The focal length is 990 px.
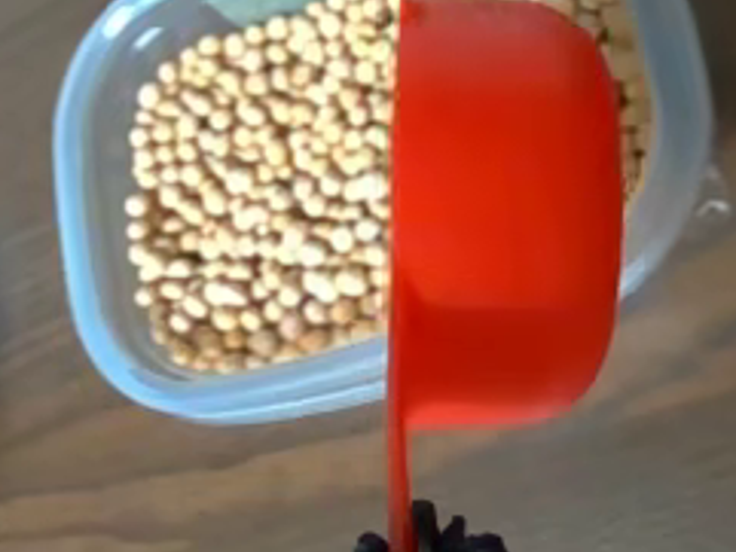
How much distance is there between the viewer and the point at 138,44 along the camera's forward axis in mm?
264

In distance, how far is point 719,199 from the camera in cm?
25.1

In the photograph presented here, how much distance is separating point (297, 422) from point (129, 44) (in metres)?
0.120

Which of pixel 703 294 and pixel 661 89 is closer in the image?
pixel 661 89

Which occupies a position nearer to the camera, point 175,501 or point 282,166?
point 282,166

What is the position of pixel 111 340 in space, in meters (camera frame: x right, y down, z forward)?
(-0.063, 0.016, 0.247)

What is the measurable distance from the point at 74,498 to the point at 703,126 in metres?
0.246

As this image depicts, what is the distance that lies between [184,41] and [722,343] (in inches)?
6.31

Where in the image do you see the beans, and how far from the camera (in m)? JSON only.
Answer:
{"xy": [264, 193], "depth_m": 0.254}

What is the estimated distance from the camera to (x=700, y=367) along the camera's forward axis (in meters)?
0.246

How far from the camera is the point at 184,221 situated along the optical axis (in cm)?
26.1

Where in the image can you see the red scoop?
[499, 227]

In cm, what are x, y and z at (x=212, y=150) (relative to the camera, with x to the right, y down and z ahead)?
(-4.1, -3.3, 26.2)

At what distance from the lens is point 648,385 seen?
252 millimetres

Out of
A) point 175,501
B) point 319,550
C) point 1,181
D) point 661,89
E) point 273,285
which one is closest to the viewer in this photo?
point 661,89

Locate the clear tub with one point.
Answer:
(111, 86)

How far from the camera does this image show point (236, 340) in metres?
0.247

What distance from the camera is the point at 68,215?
0.847 feet

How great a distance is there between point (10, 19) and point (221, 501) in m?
0.212

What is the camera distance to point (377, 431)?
0.943 feet
